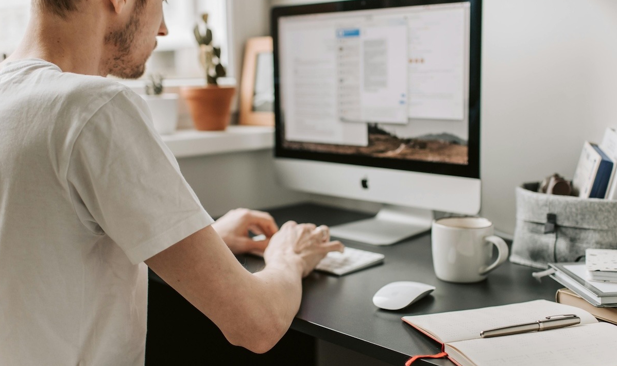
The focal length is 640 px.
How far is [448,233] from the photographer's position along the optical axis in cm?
111

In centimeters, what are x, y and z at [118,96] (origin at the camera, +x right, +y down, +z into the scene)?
(-23, -11, 79)

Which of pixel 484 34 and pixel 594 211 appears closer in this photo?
pixel 594 211

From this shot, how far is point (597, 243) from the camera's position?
1094 mm

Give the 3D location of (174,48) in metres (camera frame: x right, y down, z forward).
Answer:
(-0.45, -0.45, 2.15)

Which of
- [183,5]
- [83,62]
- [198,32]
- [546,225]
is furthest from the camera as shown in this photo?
[183,5]

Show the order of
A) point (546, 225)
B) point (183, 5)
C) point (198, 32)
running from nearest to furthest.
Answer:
point (546, 225), point (198, 32), point (183, 5)

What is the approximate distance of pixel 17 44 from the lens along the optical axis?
1.63m

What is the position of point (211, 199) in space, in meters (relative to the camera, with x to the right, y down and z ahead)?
(-0.27, 0.05, 1.81)

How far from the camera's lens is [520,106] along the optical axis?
1.39 meters

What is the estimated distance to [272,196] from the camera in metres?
1.95

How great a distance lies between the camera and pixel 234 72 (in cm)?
193

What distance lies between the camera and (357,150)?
1.47 metres

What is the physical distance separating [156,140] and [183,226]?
0.11 metres

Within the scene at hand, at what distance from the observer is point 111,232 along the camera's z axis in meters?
0.80

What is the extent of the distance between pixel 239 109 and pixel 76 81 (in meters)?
1.18

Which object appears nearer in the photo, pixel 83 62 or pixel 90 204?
pixel 90 204

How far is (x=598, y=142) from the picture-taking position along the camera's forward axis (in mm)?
1275

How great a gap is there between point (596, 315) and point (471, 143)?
17.5 inches

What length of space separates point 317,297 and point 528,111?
662 mm

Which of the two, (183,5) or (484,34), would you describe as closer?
(484,34)

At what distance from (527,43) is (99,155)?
38.3 inches

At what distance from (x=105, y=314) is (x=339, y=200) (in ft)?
3.38
